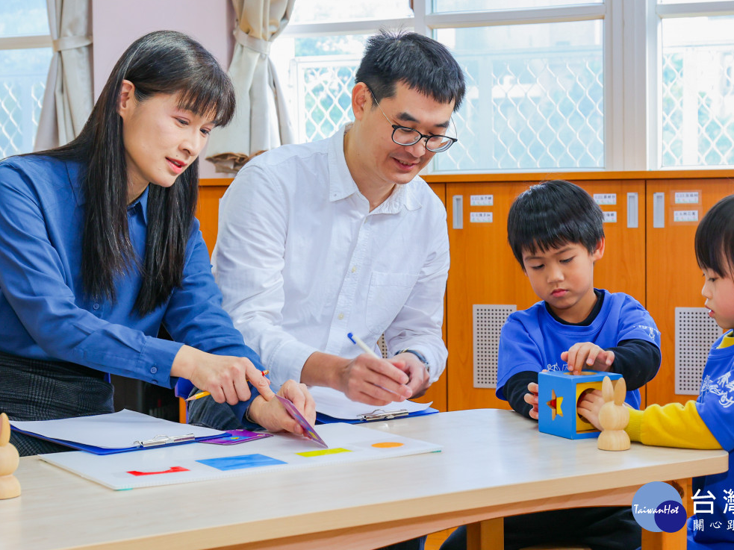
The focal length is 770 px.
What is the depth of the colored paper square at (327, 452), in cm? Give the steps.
Endpoints: (299, 455), (347, 449)
True size: about 7.0 cm
Size in pixels = sqrt((347 - 299)^2 + (455 - 449)^2) = 48 px
Distance = focal length * true size / size in pixels = 770 * 7.0 / 48 = 112.3 cm
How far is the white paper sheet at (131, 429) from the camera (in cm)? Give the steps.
Endpoints: (10, 421), (224, 432)
True size: about 34.4 cm
Size in pixels = sqrt((224 - 10)^2 + (432 - 421)^2) = 214 px
Distance = focal length * true size / size in pixels = 770 * 34.4 / 214 = 123.8 cm
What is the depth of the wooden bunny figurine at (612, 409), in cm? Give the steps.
Endpoints: (614, 380), (614, 451)
True size: about 10.7 cm
Size in pixels = 451 - 380 = 71 px
Distance = focal length * true size / size in pixels = 770 * 10.7 / 71 = 116.0 cm
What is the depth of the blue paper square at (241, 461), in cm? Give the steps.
Endpoints: (197, 460), (285, 462)
True size: about 12.2 cm
Size in pixels = sqrt((285 - 197)^2 + (462 - 460)^2) = 88 px
Distance = focal length * true size / size in pixels = 770 * 12.2 / 88 = 106.8 cm
